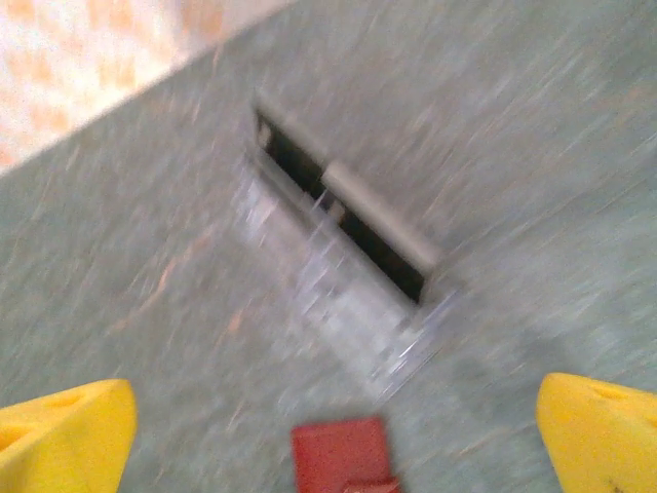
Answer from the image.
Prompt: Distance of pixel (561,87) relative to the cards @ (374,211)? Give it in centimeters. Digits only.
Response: 19.5

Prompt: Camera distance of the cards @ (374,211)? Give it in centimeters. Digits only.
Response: 21.1

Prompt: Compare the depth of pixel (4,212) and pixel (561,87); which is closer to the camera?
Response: pixel (561,87)

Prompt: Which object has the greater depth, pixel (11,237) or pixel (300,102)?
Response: pixel (11,237)

